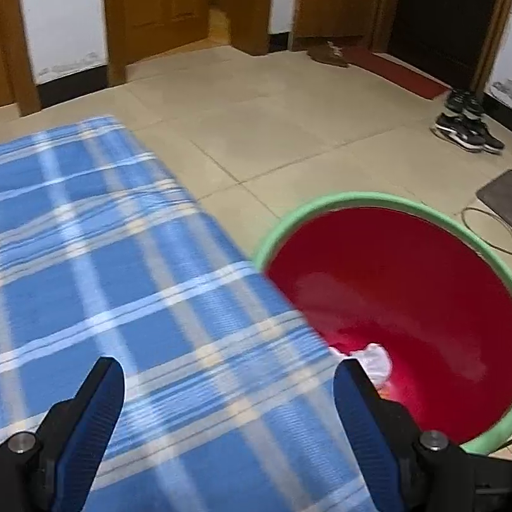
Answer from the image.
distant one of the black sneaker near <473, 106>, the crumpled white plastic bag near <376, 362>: The black sneaker
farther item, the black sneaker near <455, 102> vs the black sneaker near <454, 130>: The black sneaker near <455, 102>
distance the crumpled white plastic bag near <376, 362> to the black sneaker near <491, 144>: 164.8 centimeters
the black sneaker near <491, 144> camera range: 150.6 centimeters
